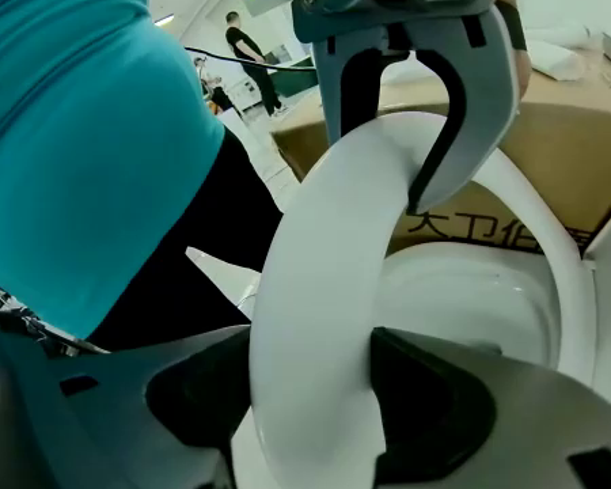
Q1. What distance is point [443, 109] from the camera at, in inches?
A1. about 7.0 in

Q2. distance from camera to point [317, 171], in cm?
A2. about 10.0 cm

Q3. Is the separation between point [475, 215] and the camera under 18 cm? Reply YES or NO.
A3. NO

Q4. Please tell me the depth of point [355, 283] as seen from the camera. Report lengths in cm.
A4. about 9.4 cm

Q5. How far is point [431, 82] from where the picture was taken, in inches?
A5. about 8.6 in

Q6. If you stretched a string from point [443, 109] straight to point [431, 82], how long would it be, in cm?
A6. about 9.6 cm

